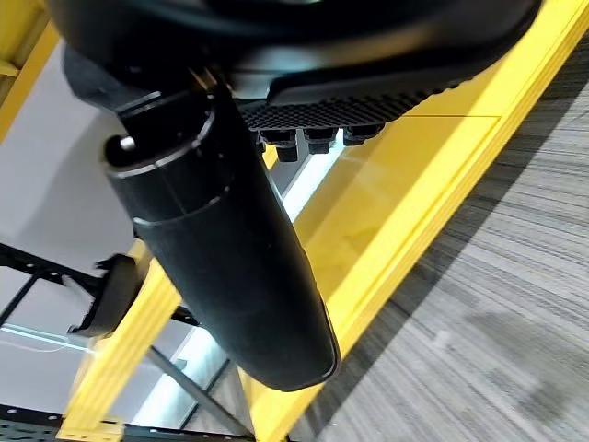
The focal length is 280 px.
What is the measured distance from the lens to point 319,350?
0.316 feet

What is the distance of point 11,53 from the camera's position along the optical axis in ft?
1.670

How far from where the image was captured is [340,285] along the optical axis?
0.630 metres

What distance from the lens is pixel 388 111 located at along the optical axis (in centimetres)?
7.0

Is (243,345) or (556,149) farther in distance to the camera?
(556,149)

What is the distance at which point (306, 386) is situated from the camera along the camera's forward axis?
0.104 metres

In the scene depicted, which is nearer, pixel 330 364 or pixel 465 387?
pixel 330 364

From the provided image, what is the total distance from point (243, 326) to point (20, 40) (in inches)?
29.87

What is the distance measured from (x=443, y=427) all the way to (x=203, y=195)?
0.722 metres

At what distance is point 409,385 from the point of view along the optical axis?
2.099ft

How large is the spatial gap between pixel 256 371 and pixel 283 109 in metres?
0.083

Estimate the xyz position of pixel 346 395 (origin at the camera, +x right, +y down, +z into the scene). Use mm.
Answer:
(141, 450, 740)

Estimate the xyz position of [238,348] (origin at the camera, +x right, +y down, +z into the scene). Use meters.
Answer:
(-0.017, 0.038, 0.087)

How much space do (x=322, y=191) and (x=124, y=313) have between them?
60.4 cm

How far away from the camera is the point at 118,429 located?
472 millimetres

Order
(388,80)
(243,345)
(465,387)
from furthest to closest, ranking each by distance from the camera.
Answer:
1. (465,387)
2. (243,345)
3. (388,80)

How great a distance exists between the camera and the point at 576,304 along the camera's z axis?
49.9 cm

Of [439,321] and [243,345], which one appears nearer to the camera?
[243,345]

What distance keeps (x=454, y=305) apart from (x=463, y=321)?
4.2 centimetres

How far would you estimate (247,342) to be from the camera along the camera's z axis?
8.4cm

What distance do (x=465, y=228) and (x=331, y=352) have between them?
754mm

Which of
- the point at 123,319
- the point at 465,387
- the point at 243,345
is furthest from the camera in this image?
the point at 465,387

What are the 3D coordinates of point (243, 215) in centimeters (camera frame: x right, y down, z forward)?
(-1.2, -0.3, 6.5)
